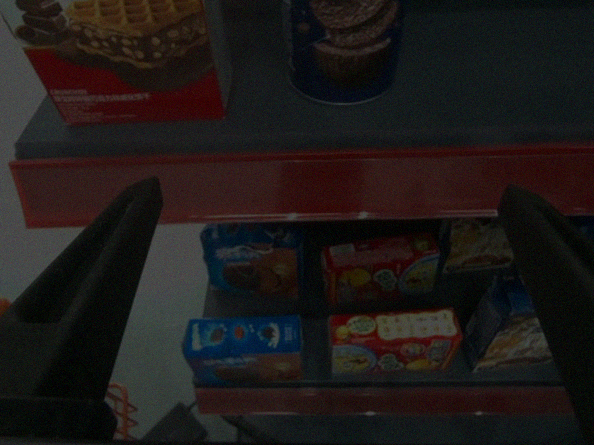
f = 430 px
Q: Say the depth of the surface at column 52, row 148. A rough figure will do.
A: The camera is 250 mm from the surface at column 52, row 148.
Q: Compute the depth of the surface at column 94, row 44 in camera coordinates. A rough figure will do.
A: Around 221 mm.
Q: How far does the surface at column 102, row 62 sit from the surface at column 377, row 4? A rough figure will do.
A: Approximately 145 mm.
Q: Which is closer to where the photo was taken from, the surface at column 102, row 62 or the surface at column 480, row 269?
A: It looks like the surface at column 102, row 62 is nearer.
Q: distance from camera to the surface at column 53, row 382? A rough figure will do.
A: I'd estimate 72 mm.
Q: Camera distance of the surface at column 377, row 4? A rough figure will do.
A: It's roughly 213 mm from the lens.
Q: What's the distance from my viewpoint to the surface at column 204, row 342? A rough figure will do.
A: Maybe 500 mm.
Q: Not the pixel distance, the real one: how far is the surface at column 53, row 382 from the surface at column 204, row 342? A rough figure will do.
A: Roughly 447 mm.
